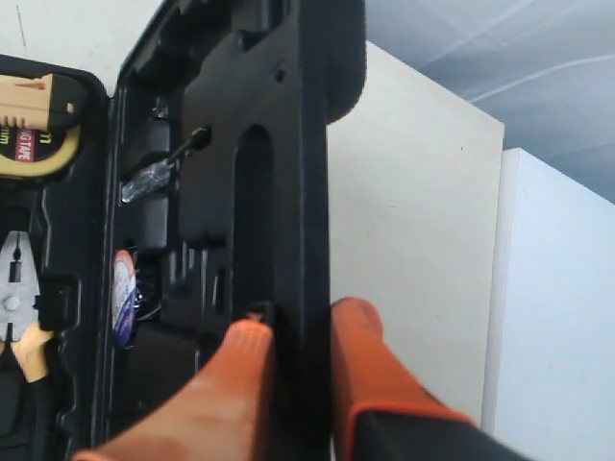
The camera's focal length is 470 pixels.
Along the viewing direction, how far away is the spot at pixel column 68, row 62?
12.7 inches.

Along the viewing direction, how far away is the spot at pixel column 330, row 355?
4.3 inches.

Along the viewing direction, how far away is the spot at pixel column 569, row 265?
24.5 inches.

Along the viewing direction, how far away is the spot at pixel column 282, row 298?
4.6 inches.

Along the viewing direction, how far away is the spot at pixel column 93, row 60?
13.0 inches.

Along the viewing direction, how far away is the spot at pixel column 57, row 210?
11.2 inches.

